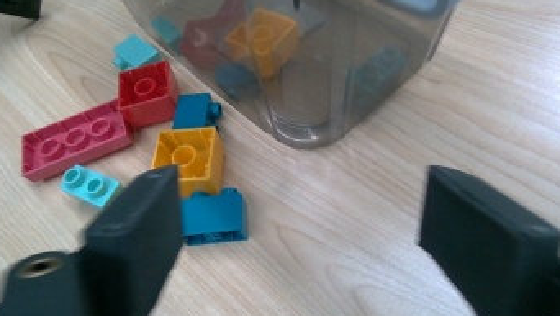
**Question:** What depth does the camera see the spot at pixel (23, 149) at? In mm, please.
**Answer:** Roughly 207 millimeters from the viewpoint.

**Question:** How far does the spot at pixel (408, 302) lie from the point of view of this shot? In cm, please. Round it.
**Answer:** Roughly 15 centimeters from the viewpoint.

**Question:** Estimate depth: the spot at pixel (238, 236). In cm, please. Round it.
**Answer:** 17 centimeters or so.

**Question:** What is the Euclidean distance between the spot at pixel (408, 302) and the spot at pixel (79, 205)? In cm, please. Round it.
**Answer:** About 18 centimeters apart.

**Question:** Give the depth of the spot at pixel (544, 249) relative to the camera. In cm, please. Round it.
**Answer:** I'd estimate 6 centimeters.

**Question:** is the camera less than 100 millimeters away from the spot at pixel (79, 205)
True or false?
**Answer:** false

